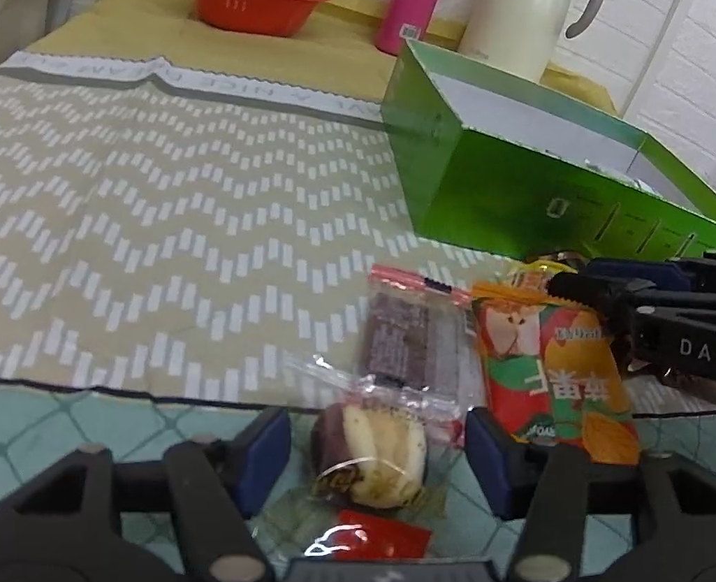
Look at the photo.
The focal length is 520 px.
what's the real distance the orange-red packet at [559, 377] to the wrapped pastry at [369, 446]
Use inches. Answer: 3.8
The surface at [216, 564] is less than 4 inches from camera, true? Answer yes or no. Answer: yes
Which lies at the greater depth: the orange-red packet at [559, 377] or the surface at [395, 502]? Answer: orange-red packet at [559, 377]
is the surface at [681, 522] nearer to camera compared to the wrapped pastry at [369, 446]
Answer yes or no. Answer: yes
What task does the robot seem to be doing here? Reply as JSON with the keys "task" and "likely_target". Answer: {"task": "picking up packaged snacks", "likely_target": "round brown and cream snack in a clear wrapper"}
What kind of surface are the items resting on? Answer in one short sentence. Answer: They are on a table covered with patterned cloths, one beige with white dashes and one bluish-green.
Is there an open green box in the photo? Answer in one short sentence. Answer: Yes, an open green box is at the upper right.
